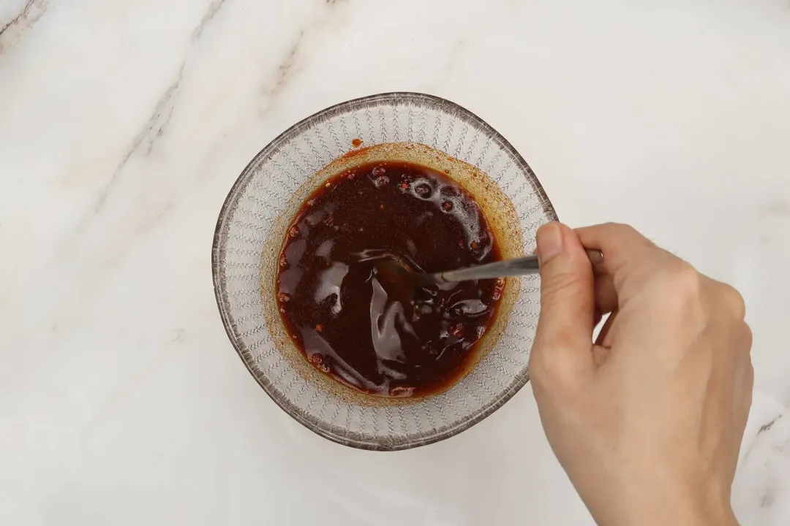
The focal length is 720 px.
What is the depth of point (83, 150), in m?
0.324
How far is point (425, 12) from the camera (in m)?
0.328
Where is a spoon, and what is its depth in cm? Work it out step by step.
Position in the image: (464, 274)
Edge pixels: (378, 277), (603, 259)
Size in pixels = sqrt((603 - 378)^2 + (277 - 259)^2) = 226 px
Real size ≈ 8.7 cm
Distance from the camera = focal length * real size / size in pixels = 720 * 8.7 / 226 = 27.7 cm
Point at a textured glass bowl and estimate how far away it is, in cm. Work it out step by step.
Position in the image: (256, 269)
Edge pixels: (360, 99), (379, 449)
Size in pixels = sqrt((379 - 360)^2 + (449 - 99)^2) = 351 px
Real size ≈ 13.9 cm
Distance from the camera = focal length * real size / size in pixels = 720 * 13.9 / 351 = 28.5 cm
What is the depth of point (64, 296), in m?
0.320
